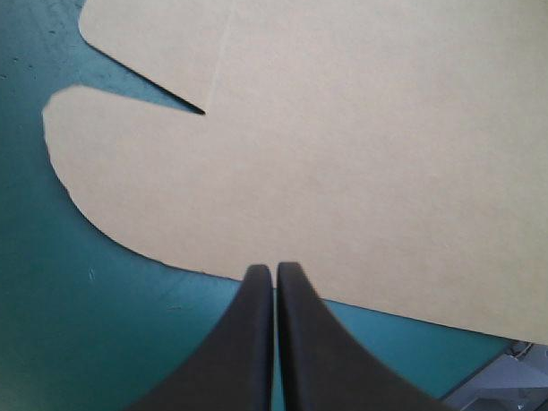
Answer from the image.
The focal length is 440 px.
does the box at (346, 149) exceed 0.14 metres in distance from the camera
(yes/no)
yes
